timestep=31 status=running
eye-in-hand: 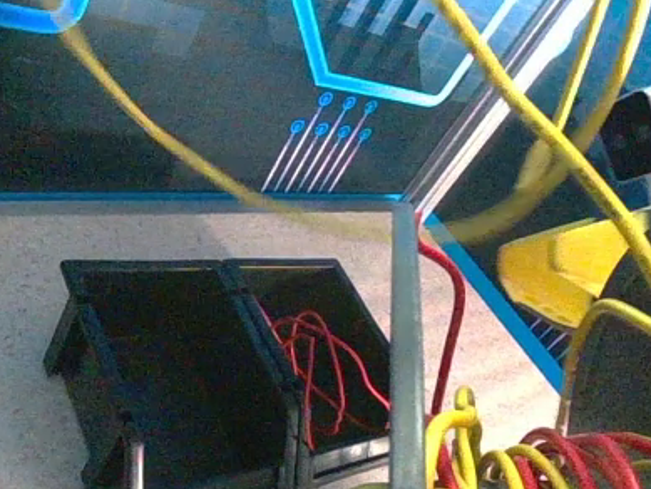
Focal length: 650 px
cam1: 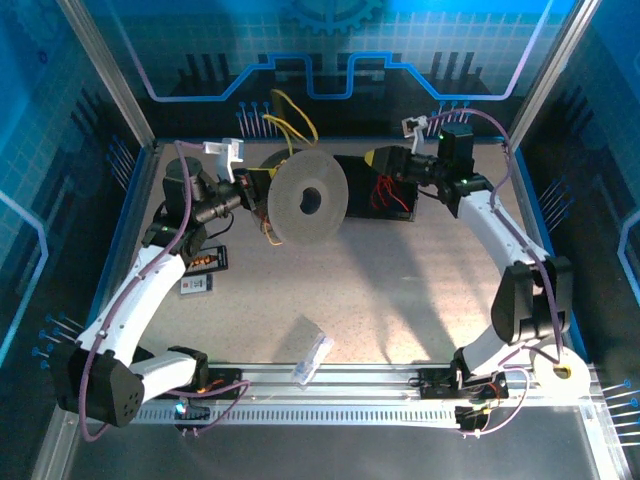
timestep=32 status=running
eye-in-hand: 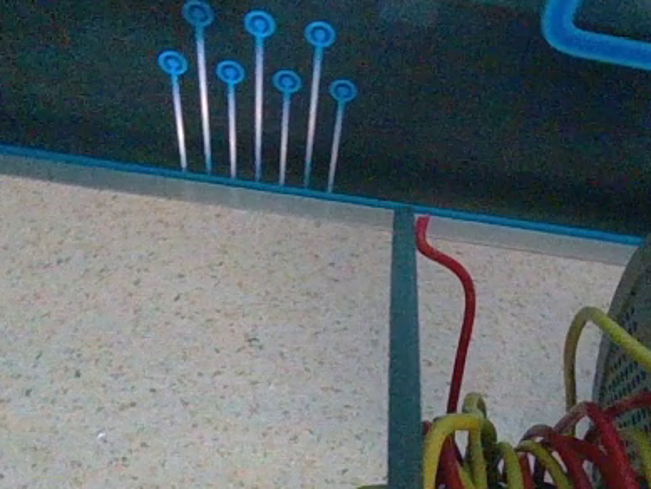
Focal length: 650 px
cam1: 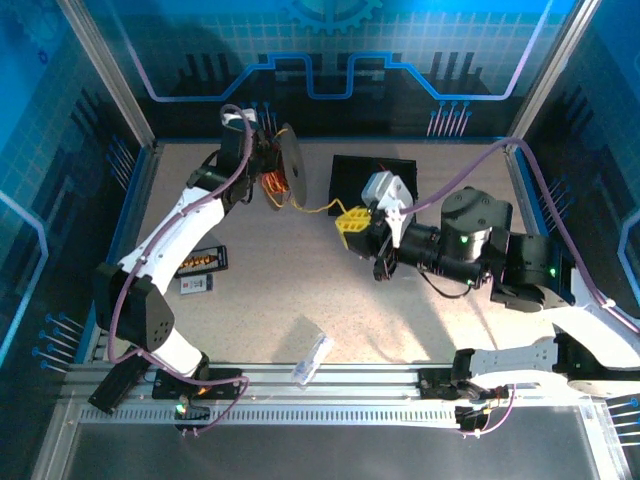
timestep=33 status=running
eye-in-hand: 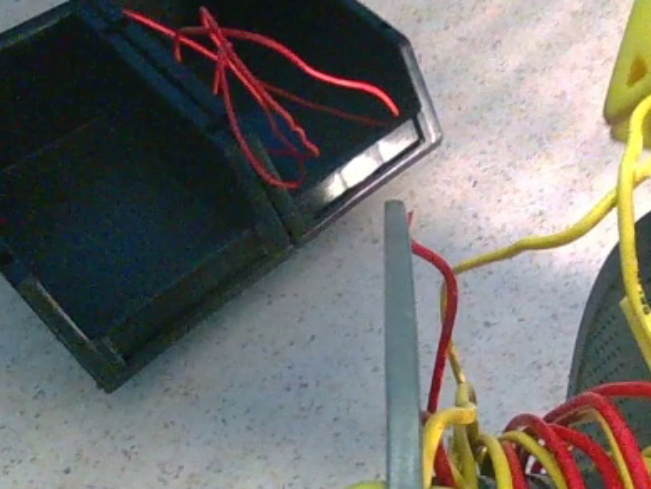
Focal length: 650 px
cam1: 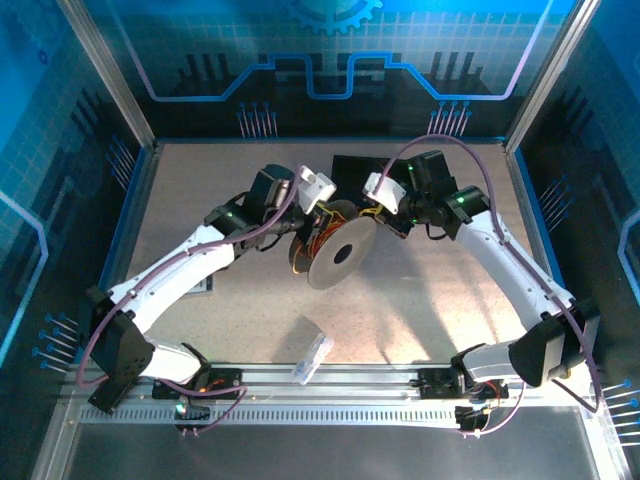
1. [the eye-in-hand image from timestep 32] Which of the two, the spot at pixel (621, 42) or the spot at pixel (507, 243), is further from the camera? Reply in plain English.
That's the spot at pixel (507, 243).
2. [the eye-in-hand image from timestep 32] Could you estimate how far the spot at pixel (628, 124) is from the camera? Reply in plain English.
Close to 0.432 m.
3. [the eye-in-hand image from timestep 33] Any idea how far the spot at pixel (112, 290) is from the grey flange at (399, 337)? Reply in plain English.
Around 0.322 m.
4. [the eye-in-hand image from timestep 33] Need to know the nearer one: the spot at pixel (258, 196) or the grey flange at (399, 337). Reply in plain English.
Going with the grey flange at (399, 337).
